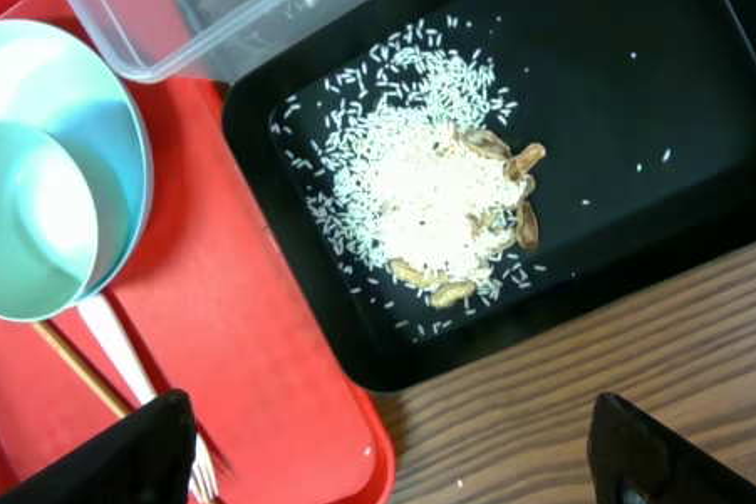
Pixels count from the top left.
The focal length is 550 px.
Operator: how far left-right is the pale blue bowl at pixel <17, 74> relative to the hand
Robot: left 244 mm
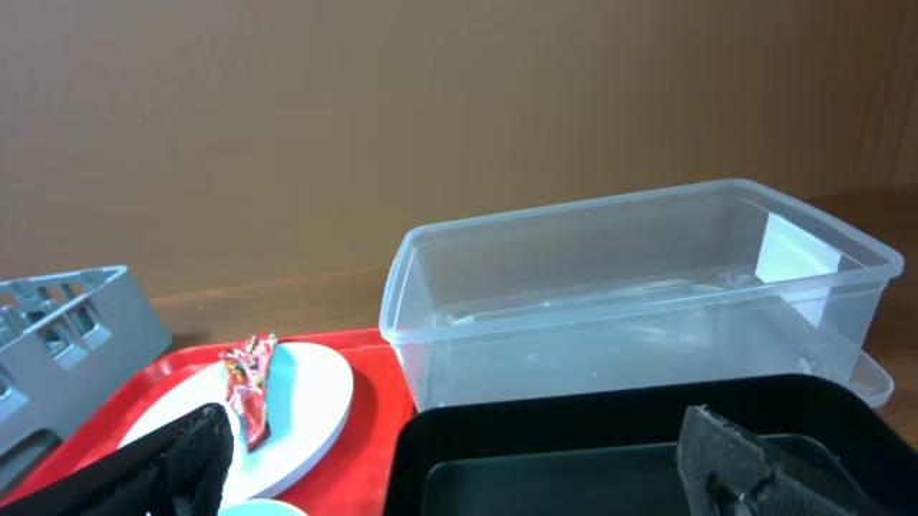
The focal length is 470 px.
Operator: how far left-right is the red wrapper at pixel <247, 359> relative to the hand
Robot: left 193 mm
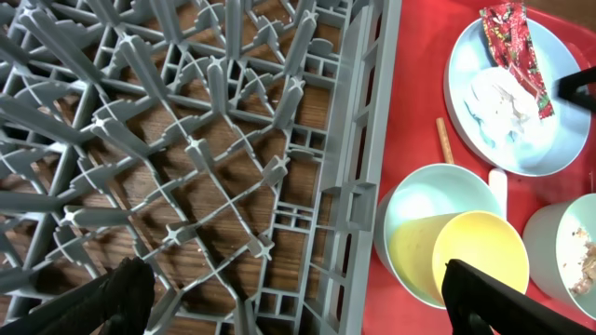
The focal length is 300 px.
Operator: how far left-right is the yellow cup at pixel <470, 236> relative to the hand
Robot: right 124 mm
